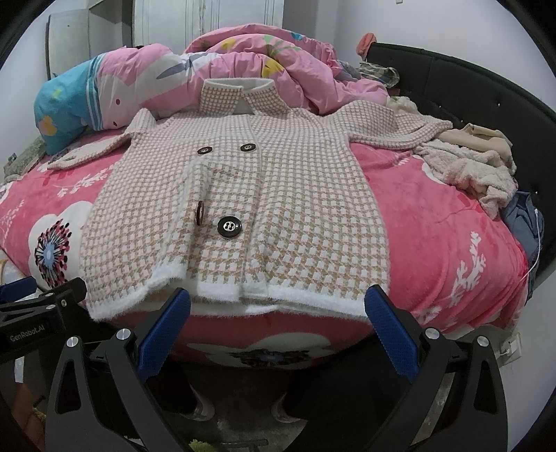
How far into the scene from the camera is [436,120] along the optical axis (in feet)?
1.455

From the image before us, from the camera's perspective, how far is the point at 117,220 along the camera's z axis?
9.32 inches

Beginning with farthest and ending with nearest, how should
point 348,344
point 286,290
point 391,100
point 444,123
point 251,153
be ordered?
1. point 391,100
2. point 444,123
3. point 251,153
4. point 348,344
5. point 286,290

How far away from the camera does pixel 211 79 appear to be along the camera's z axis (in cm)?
46.4

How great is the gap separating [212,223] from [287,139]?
10.25 inches

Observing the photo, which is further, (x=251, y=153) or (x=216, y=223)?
(x=251, y=153)

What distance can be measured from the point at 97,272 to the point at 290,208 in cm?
26.7

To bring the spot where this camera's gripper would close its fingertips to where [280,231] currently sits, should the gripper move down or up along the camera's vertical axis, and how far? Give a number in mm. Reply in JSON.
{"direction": "up", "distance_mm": 36}

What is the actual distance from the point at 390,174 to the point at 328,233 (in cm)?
22.9

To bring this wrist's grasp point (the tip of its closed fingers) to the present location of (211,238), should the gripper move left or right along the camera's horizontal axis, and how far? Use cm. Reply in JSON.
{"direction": "left", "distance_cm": 7.4}

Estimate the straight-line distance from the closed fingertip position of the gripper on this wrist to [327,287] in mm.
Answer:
99

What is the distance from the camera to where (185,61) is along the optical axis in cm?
43.4

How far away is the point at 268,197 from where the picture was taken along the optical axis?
11.19 inches

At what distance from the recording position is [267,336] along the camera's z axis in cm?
23.2

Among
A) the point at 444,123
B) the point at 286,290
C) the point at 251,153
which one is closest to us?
the point at 286,290

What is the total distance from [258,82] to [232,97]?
3.33 inches

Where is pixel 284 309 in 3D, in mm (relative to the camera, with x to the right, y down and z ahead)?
(8, 78, 205)

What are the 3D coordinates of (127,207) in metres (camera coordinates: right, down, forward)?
(-0.214, -0.034, 0.254)

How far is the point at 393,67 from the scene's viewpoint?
0.886 m

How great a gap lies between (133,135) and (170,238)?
358 mm

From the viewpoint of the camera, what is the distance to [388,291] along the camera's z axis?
0.647 feet

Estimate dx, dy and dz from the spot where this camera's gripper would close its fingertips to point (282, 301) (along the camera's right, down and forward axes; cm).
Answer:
(0.5, 3.4, 7.8)

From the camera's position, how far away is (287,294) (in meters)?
0.206

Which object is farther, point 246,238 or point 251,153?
point 251,153

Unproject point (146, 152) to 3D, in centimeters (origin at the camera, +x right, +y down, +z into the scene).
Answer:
(-26.8, -16.2, 36.4)

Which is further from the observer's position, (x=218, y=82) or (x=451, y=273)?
(x=218, y=82)

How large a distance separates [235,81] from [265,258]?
1.732 ft
